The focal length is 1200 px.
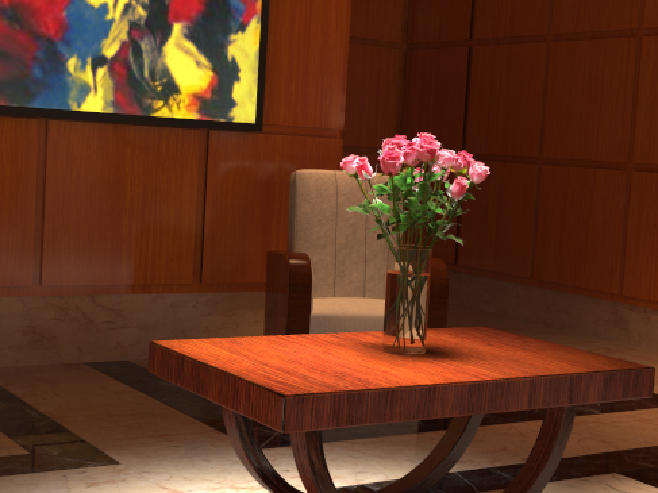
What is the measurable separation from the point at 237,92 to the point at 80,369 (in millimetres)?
1513

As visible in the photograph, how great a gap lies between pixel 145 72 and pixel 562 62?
314cm

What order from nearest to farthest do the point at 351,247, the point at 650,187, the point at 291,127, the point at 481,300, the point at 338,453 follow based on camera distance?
the point at 338,453 < the point at 351,247 < the point at 291,127 < the point at 650,187 < the point at 481,300

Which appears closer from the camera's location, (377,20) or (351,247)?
(351,247)

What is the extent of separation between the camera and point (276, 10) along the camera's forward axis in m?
5.97

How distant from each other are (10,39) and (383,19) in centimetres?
418

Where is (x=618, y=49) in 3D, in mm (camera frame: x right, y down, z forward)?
(1760, -1200, 7212)

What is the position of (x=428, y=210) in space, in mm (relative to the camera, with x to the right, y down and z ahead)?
(278, -101, 3313)

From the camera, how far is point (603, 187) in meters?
7.31

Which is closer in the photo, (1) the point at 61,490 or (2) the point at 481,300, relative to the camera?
(1) the point at 61,490

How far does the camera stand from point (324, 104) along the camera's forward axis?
243 inches

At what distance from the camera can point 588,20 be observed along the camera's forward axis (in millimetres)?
7428

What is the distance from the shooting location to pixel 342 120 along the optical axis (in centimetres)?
629

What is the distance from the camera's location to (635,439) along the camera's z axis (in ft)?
15.4

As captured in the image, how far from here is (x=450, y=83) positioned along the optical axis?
8.61 metres

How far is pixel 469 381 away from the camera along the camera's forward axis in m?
2.88

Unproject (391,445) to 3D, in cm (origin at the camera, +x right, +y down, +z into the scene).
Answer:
(23, 73, 440)

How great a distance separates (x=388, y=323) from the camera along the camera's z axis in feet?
10.6

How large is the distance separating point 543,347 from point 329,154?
9.64ft

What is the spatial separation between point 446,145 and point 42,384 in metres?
4.28

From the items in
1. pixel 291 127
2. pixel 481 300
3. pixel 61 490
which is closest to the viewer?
pixel 61 490

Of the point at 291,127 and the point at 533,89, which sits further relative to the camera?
the point at 533,89

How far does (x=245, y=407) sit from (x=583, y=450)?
6.89 feet
